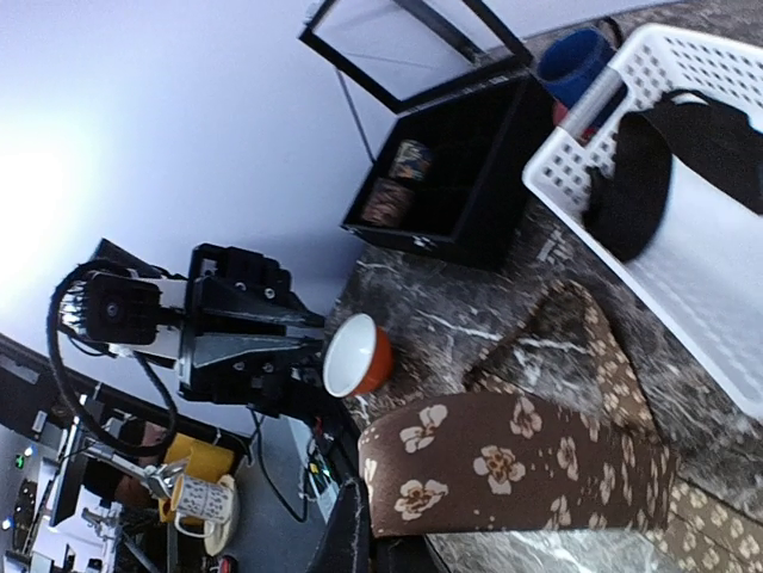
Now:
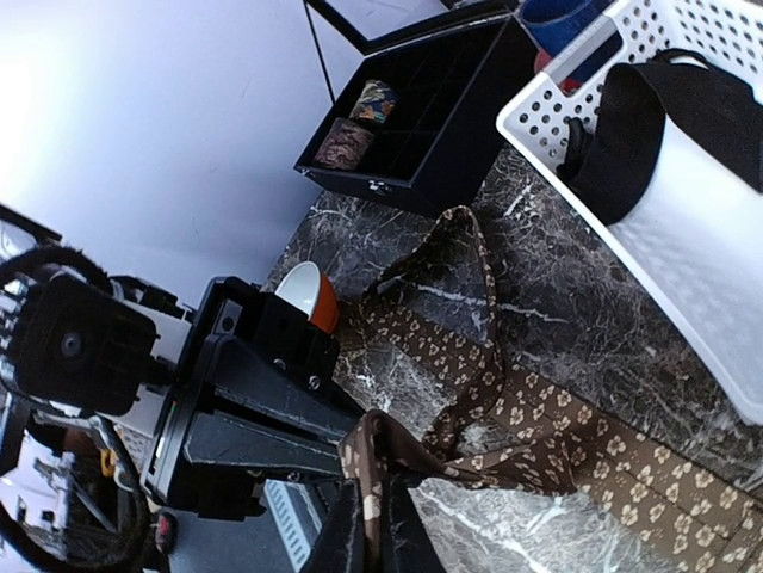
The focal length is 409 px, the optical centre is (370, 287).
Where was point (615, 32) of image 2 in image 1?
[622, 83]
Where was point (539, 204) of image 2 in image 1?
[569, 248]
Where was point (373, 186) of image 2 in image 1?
[419, 242]
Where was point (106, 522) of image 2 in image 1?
[155, 570]
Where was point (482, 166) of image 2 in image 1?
[514, 216]
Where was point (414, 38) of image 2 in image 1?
[442, 98]
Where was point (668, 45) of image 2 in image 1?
[671, 86]
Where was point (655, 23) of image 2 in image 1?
[656, 67]
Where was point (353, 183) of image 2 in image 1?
[399, 239]
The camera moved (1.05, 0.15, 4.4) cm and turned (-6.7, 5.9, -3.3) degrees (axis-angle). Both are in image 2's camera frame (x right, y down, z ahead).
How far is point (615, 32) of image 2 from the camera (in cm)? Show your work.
In image 1: (622, 83)
Lens distortion: too large to triangulate
Estimated depth ≈ 25.1 cm
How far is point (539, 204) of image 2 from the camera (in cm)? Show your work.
In image 1: (569, 248)
Lens distortion: too large to triangulate
Estimated depth ≈ 34.4 cm
